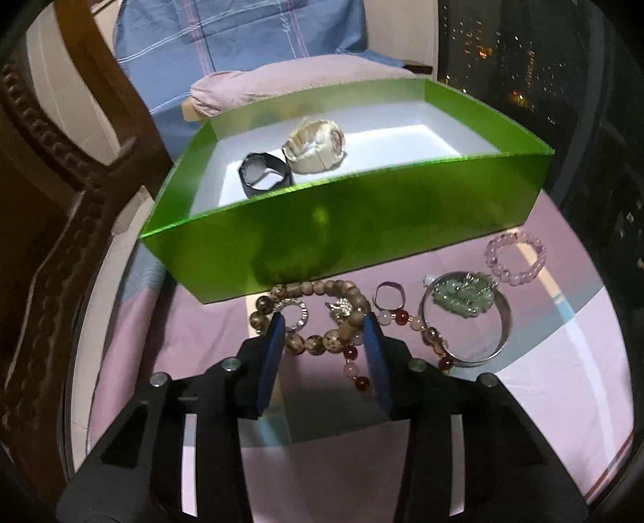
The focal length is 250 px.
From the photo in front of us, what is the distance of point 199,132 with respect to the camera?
20.4cm

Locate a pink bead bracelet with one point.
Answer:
(514, 257)

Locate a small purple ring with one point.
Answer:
(388, 293)

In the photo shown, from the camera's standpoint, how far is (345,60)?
35.5 cm

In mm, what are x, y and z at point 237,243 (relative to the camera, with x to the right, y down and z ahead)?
(-44, -6, 122)

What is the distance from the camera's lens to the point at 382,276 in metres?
0.153

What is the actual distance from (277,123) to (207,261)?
202mm

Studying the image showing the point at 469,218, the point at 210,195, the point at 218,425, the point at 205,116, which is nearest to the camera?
the point at 218,425

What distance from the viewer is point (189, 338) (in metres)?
0.142

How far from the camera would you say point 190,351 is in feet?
0.447

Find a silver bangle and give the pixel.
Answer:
(467, 322)

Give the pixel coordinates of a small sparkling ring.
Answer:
(296,314)

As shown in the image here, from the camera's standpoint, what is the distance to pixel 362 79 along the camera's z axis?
25.5 centimetres

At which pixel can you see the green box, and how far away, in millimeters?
[362,229], 130 millimeters

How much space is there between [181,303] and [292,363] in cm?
9.7

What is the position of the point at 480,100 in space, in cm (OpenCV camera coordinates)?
(62.1, -60.9, 67.8)

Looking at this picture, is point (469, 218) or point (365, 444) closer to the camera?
point (365, 444)

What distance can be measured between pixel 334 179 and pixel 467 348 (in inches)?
4.54

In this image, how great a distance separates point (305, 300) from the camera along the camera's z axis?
15.2cm

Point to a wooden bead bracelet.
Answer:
[322,317]

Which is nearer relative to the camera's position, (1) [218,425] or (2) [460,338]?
(1) [218,425]

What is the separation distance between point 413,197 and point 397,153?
148mm

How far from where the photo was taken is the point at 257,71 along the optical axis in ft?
1.238
